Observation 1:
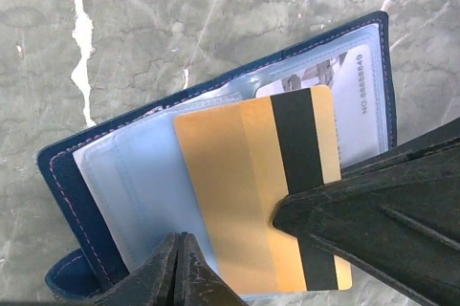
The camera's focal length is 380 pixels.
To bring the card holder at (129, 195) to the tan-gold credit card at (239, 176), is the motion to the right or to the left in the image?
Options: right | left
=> right
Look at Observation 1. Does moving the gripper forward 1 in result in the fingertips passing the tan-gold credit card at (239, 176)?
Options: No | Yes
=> Yes
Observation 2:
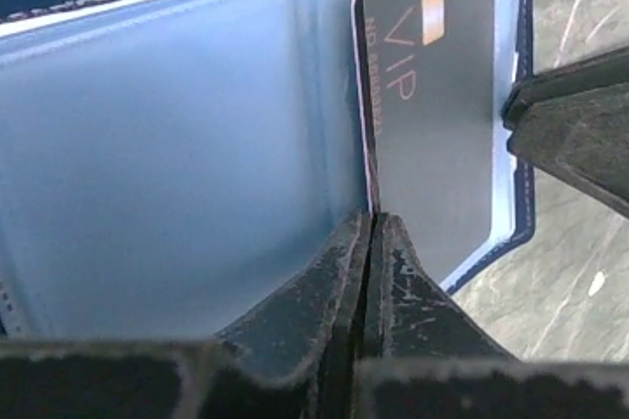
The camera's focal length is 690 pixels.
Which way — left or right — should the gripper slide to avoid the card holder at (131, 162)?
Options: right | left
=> right
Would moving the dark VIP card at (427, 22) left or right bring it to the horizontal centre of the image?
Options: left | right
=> left
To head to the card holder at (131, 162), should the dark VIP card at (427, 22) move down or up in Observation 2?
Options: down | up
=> down
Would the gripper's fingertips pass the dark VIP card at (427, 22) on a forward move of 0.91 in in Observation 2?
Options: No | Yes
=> No
